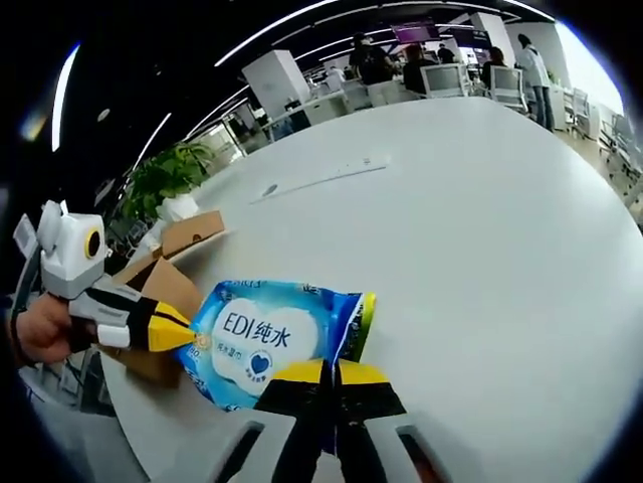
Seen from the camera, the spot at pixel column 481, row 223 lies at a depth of 17cm.
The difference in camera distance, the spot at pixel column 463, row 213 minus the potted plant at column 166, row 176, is -31cm.
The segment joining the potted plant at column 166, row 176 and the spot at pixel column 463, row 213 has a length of 77cm.
